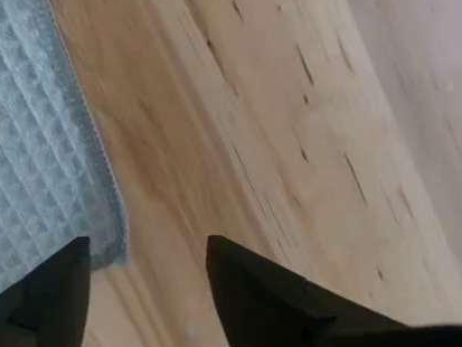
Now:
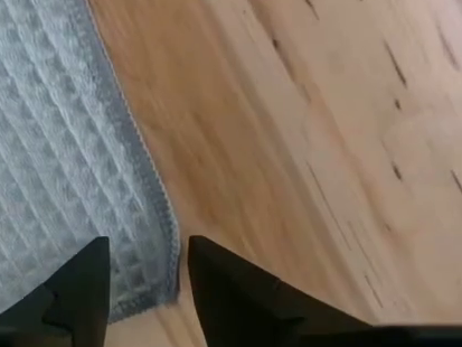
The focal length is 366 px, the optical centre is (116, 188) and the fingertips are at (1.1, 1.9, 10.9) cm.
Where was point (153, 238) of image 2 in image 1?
[101, 209]
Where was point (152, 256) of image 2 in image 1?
[101, 224]
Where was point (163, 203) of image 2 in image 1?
[109, 178]
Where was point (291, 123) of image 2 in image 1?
[220, 112]
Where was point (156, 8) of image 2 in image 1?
[108, 7]
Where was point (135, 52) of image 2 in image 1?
[90, 44]
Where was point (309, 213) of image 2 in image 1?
[234, 188]
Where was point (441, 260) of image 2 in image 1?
[336, 228]
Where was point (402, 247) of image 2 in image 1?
[307, 217]
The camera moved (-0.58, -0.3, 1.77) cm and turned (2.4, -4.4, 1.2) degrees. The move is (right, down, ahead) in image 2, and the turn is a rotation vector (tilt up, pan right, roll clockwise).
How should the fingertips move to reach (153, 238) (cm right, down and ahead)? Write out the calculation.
Match in image 1: (101, 209)
Lens distortion: small
Corrected for the turn = (101, 209) rotated by (-2.4, 4.4, -1.2) degrees = (130, 224)
Disparity in x = 130 - 153 = -23 px
Pixels from centre = 130 - 116 = 14 px
Depth = (focal length · move right - pixels from centre · move ahead) / disparity = (366 · (-0.58) - 14 · 1.77) / (-23) = (-212.28 - 24.78) / (-23) = -237.06 / (-23) = 10.3 cm
Right of the camera = (x - centre x) · depth / focal length = (153 - 116) · 10.3 / 366 = 1.0 cm
Down from the camera = (y - centre y) · depth / focal length = (238 - 188) · 10.3 / 366 = 1.4 cm
Offset = (right, down, depth) - fingertips = (1.0, 1.4, 10.3) - (1.1, 1.9, 10.9) = (-0.1, -0.5, -0.6) cm
Between the fingers? yes
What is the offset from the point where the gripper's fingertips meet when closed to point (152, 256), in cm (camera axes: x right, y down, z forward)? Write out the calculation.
Match in image 1: (101, 224)
Lens distortion: small
Corrected for the turn = (101, 224) rotated by (-2.4, 4.4, -1.2) degrees = (130, 240)
Disparity in x = 130 - 152 = -22 px
Pixels from centre = 130 - 116 = 14 px
Depth = (focal length · move right - pixels from centre · move ahead) / disparity = (366 · (-0.58) - 14 · 1.77) / (-22) = (-212.28 - 24.78) / (-22) = -237.06 / (-22) = 10.8 cm
Right of the camera = (x - centre x) · depth / focal length = (152 - 116) · 10.8 / 366 = 1.1 cm
Down from the camera = (y - centre y) · depth / focal length = (256 - 188) · 10.8 / 366 = 2.0 cm
Offset = (right, down, depth) - fingertips = (1.1, 2.0, 10.8) - (1.1, 1.9, 10.9) = (0.0, 0.1, -0.1) cm
Between the fingers? yes
